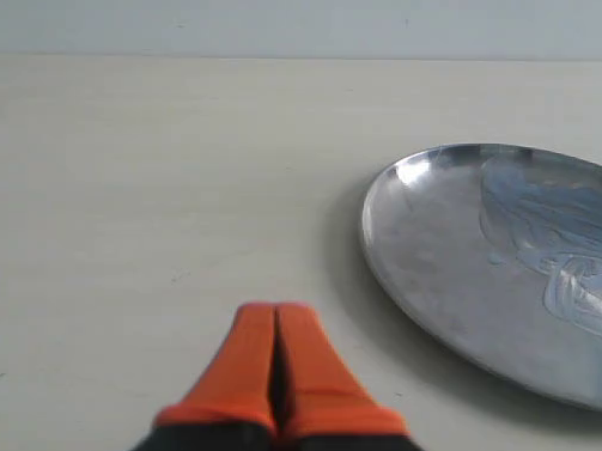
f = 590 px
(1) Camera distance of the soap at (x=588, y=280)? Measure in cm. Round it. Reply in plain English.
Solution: About 39 cm.
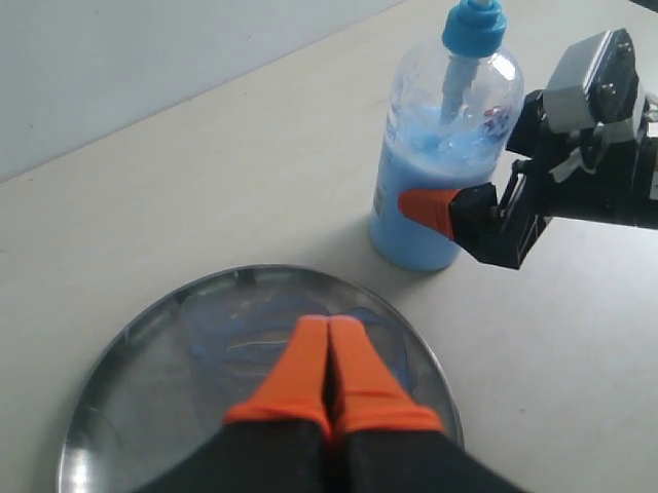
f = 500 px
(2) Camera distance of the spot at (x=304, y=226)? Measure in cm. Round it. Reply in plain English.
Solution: About 47 cm.
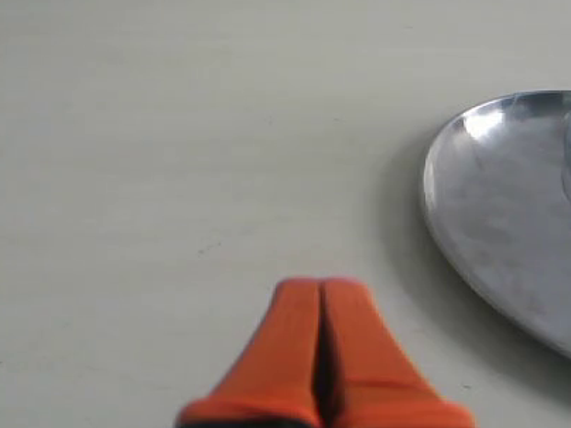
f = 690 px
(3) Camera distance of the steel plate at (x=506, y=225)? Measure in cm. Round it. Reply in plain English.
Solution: About 39 cm.
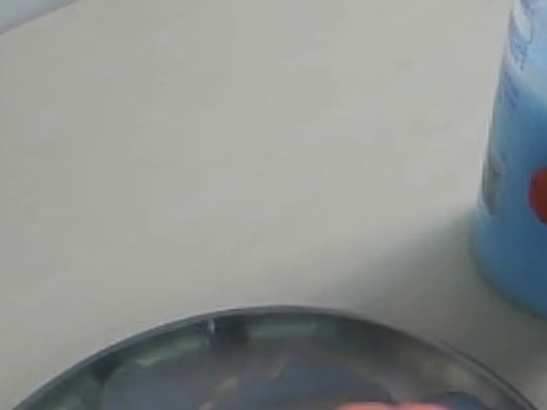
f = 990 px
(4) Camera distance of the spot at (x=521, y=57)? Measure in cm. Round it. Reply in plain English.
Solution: About 34 cm.
